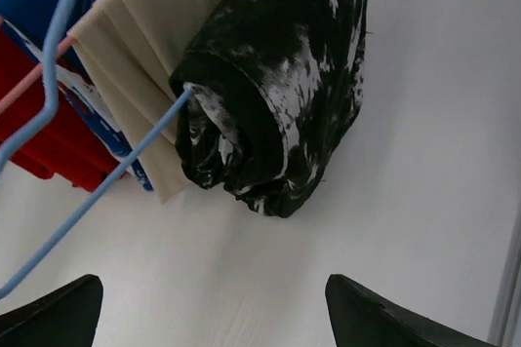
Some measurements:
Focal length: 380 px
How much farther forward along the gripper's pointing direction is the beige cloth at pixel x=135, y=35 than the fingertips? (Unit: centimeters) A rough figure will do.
18 cm.
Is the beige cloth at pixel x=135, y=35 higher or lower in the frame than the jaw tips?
Higher.
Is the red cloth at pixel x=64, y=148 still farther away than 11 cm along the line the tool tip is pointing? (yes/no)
Yes.
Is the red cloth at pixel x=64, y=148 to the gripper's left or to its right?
Left.
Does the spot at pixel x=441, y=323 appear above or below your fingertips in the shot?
Below.
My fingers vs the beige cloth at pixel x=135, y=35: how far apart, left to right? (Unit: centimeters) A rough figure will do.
Left 5 cm.
